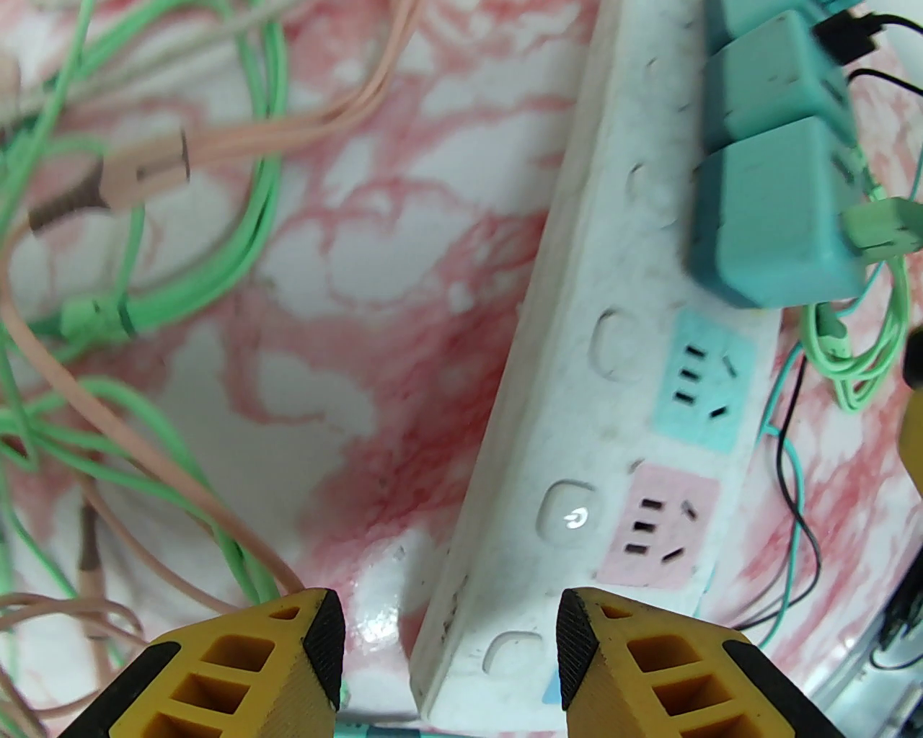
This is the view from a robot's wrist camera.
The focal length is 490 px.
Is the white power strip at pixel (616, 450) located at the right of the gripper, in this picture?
yes
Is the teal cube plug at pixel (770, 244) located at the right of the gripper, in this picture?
yes
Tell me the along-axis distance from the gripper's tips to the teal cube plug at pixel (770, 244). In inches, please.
0.9 inches
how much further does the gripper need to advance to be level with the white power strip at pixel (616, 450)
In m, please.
0.028 metres
